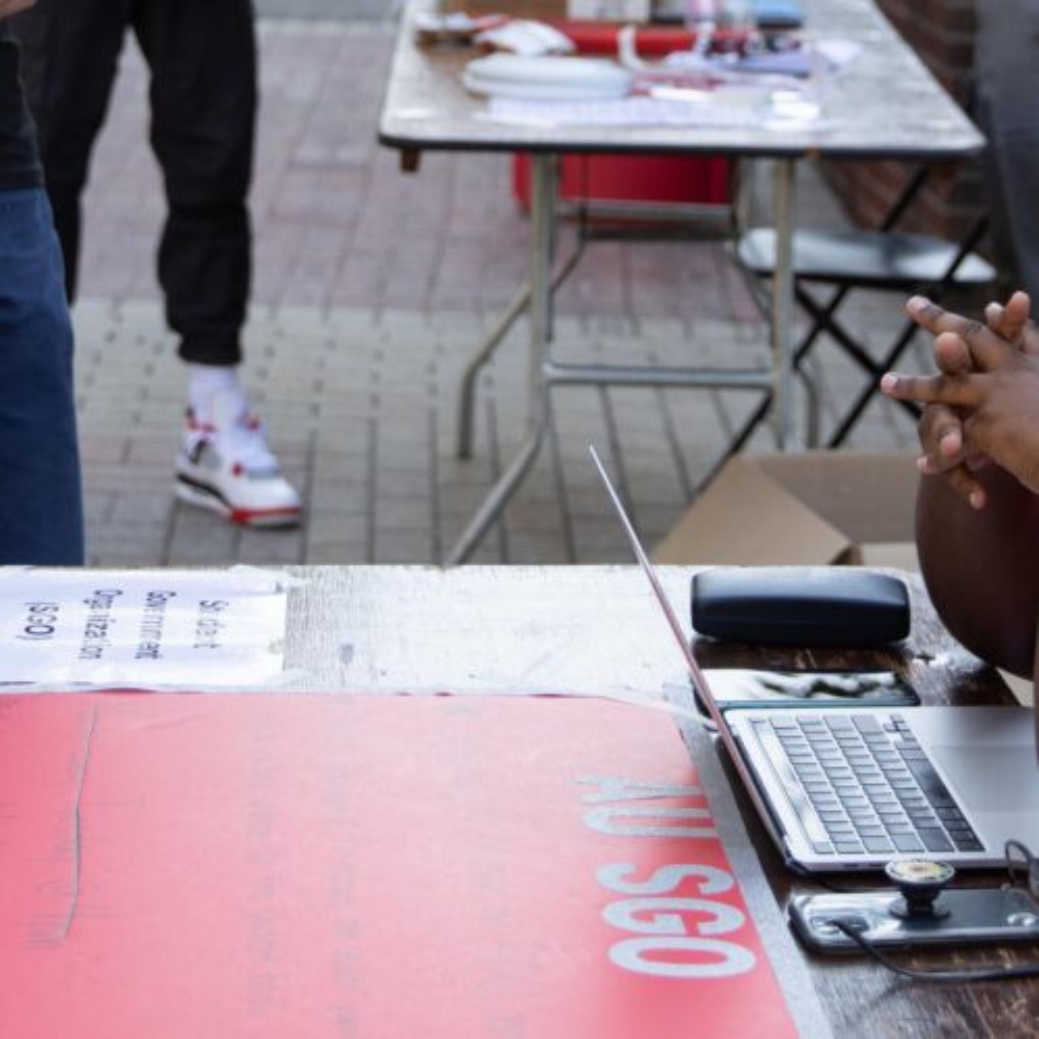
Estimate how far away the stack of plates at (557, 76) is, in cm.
386.7
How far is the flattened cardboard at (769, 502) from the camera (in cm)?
341.8
